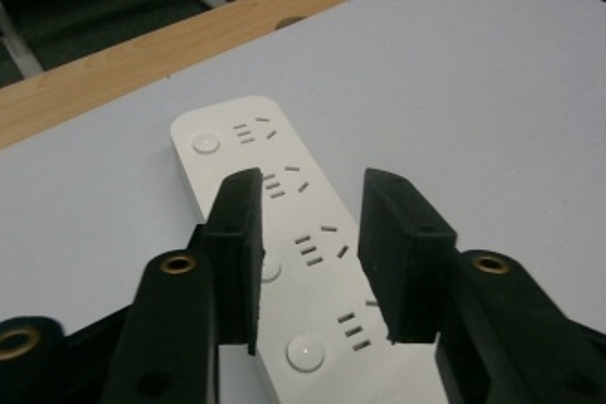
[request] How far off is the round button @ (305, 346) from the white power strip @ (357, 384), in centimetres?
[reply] 2.4
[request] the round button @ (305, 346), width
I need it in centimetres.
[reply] 1.4
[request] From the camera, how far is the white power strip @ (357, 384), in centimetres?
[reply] 15.2
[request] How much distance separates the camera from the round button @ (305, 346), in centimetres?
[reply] 15.8
